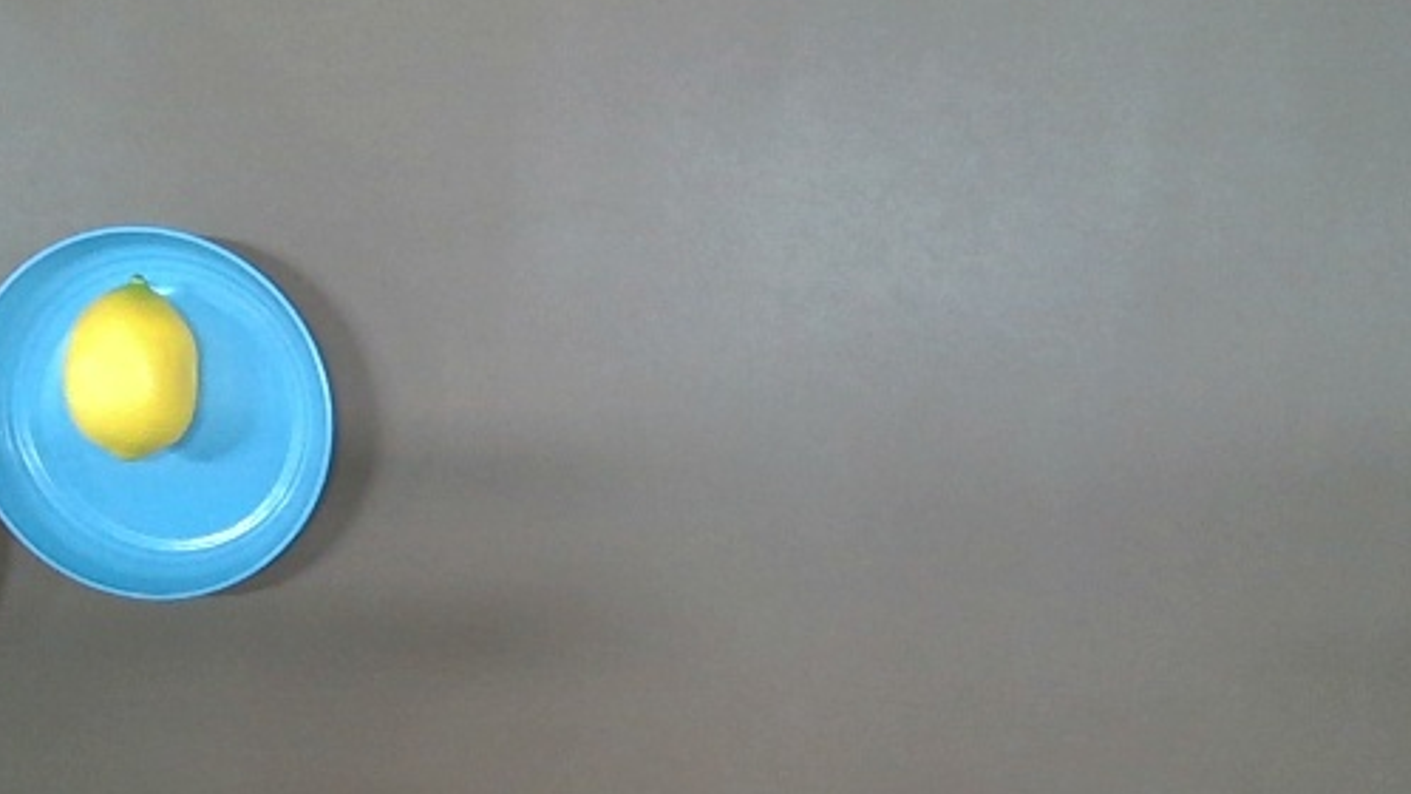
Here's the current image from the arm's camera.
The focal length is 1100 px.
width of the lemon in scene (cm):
6.7
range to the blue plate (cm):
59.6
